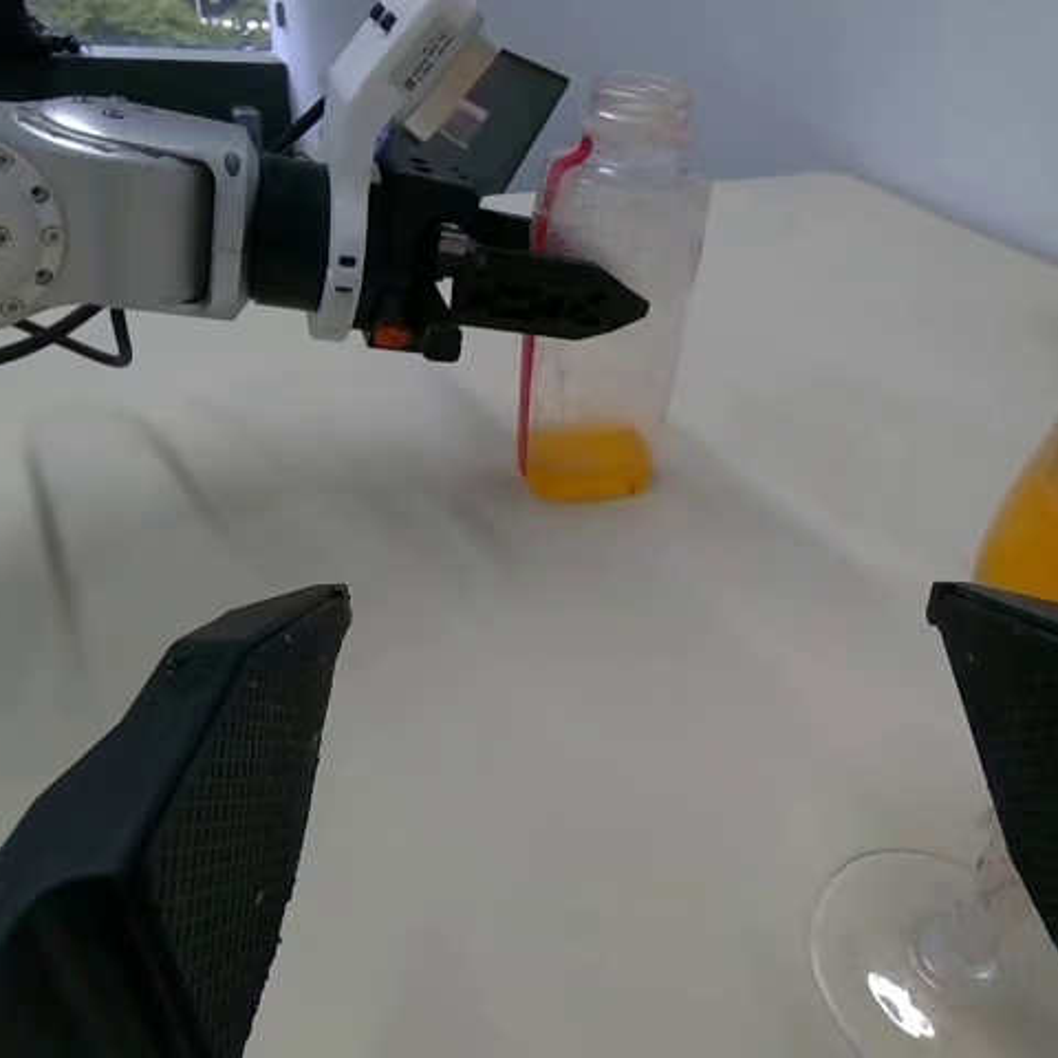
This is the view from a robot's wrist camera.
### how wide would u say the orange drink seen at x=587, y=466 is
approx. 3.2 centimetres

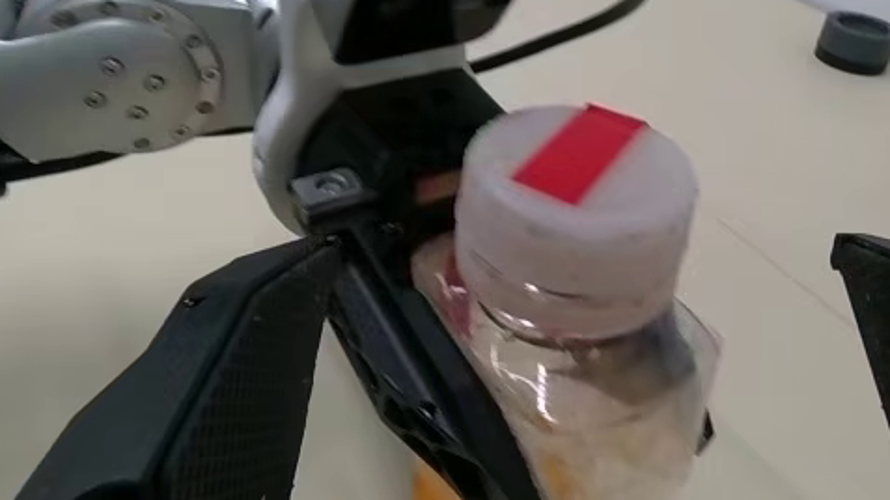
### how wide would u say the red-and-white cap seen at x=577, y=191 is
approx. 3.8 centimetres

